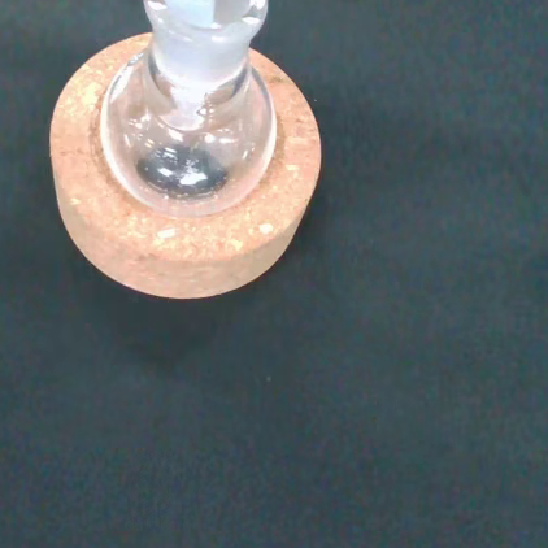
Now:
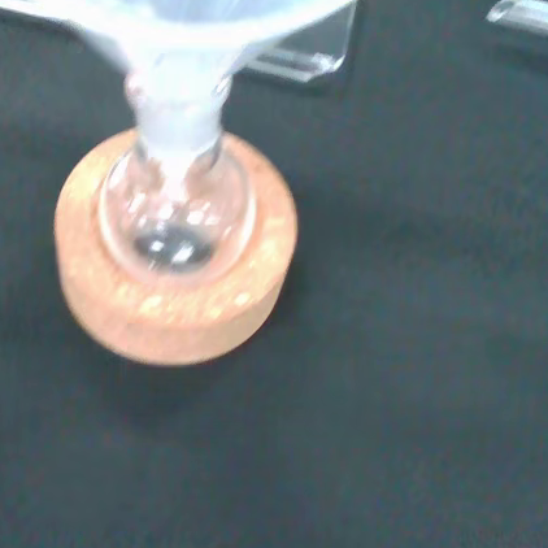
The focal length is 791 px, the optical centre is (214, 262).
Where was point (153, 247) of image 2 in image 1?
[163, 171]
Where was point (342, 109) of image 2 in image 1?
[360, 9]
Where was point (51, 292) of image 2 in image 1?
[49, 223]
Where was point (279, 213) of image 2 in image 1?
[302, 131]
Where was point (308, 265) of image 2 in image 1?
[329, 186]
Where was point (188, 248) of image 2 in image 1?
[203, 173]
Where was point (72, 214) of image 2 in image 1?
[69, 136]
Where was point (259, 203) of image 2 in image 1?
[279, 119]
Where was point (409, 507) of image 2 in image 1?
[446, 444]
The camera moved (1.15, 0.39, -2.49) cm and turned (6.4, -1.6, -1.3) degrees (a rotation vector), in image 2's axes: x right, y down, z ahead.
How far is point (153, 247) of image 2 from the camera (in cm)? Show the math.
In image 1: (163, 171)
Lens distortion: small
Corrected for the turn = (163, 171) rotated by (-6.4, 1.6, 1.3) degrees = (186, 259)
Shift in x = 186 − 153 = 33 px
Pixels from centre = 186 − 214 = -28 px
Depth = (focal length × move right − pixels from centre × move ahead) ÷ shift = (791 × 1.15 − (-28) × (-2.49)) ÷ 33 = (909.65 − 69.72) ÷ 33 = 839.93 ÷ 33 = 25.5 cm
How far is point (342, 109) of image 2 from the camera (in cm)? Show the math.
In image 1: (360, 9)
Lens distortion: small
Corrected for the turn = (360, 9) rotated by (-6.4, 1.6, 1.3) degrees = (383, 106)
Shift in x = 383 − 342 = 41 px
Pixels from centre = 383 − 214 = 169 px
Depth = (focal length × move right − pixels from centre × move ahead) ÷ shift = (791 × 1.15 − 169 × (-2.49)) ÷ 41 = (909.65 − (-420.81)) ÷ 41 = 1330.46 ÷ 41 = 32.5 cm
